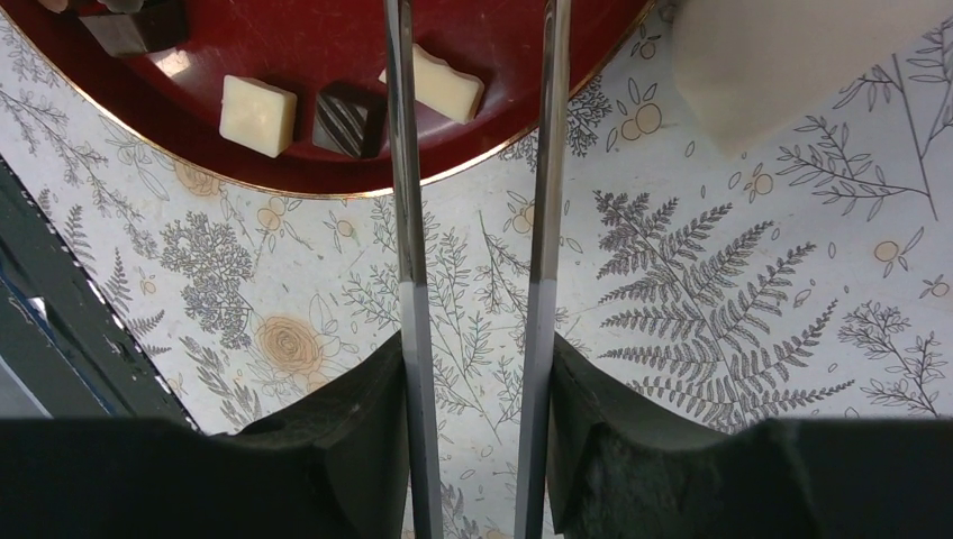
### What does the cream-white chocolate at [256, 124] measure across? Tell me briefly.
roughly 2.9 cm

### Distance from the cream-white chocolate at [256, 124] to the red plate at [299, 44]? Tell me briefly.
I'd say 3.7 cm.

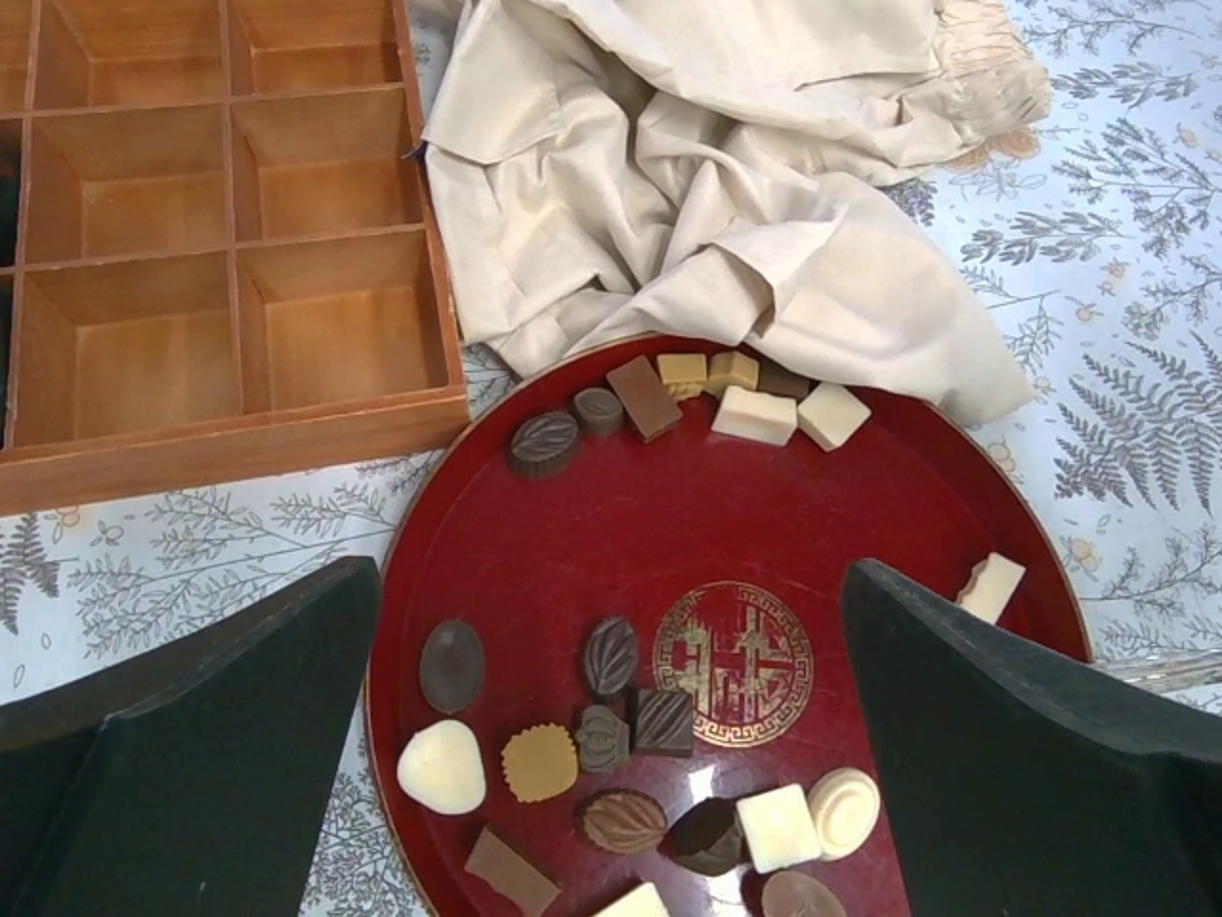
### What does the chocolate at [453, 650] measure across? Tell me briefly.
roughly 2.5 cm

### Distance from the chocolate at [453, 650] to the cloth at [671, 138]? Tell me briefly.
I'd say 26.2 cm.

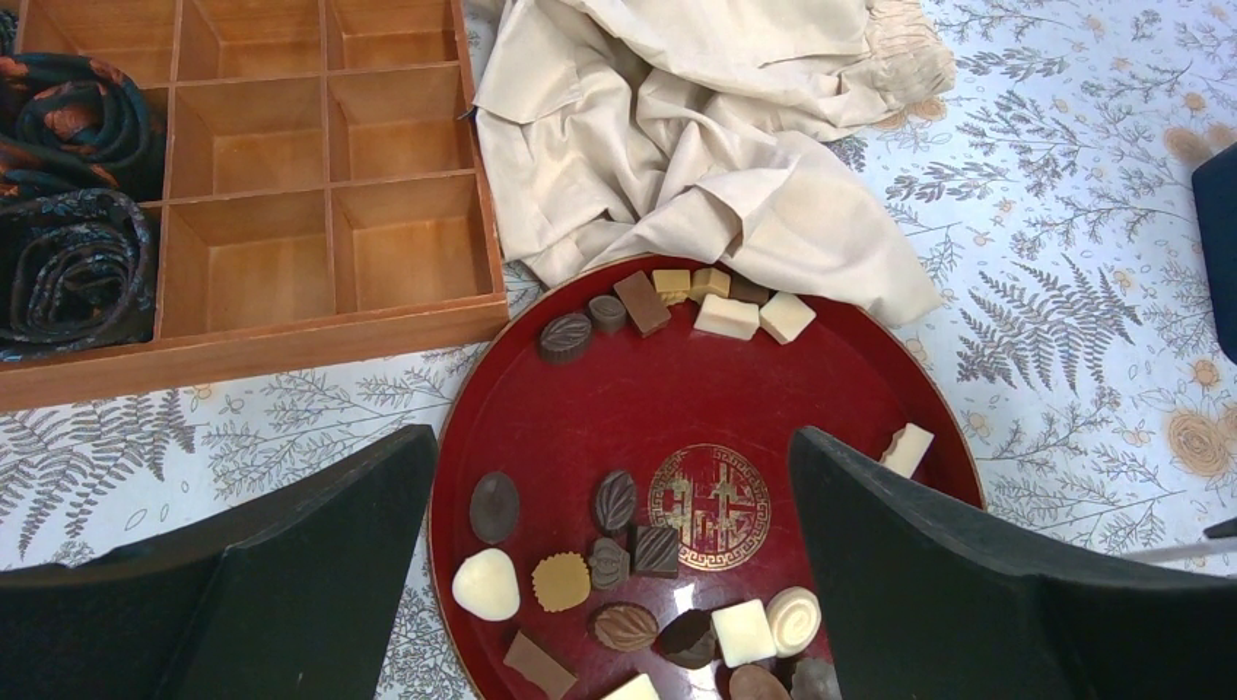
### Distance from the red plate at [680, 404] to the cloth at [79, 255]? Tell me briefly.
I'd say 33.2 cm.

